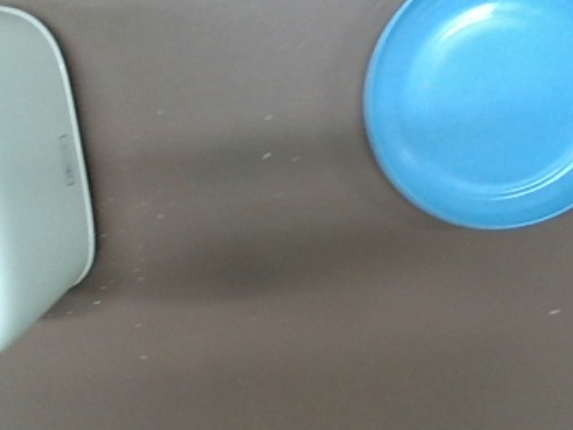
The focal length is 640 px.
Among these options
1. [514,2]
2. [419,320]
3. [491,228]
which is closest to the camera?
[514,2]

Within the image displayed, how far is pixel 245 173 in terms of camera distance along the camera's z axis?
51.2 cm

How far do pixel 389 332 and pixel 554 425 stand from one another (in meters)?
0.170

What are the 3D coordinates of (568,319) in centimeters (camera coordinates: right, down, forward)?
(23.4, 8.6, 53.4)

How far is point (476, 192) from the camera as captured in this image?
19.52 inches

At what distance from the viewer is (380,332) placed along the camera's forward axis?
54.6cm

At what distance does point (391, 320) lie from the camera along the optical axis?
54.3cm

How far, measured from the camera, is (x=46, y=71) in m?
0.451

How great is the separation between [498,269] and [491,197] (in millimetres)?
67

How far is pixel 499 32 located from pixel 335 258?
8.43 inches

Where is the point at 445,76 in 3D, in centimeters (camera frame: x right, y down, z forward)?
(11.8, -10.3, 47.2)

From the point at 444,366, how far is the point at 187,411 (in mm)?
232

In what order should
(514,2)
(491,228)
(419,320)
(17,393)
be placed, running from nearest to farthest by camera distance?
(514,2), (491,228), (419,320), (17,393)

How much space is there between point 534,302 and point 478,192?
112 mm

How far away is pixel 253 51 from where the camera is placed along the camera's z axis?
48.4 centimetres

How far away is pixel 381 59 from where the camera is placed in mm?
462

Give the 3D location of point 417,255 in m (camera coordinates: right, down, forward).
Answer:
(0.107, 0.033, 0.525)

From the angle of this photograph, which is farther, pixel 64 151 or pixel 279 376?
pixel 279 376

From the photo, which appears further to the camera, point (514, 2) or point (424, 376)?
point (424, 376)

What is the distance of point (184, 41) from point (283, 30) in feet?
0.250

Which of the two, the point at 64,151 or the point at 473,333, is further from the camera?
the point at 473,333

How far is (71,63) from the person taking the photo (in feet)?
1.617

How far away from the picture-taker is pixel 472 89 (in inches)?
18.69
